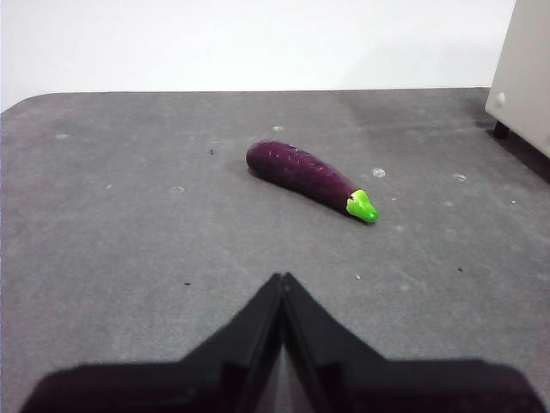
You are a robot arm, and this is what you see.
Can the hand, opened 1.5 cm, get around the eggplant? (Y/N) N.
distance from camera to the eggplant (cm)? 42 cm.
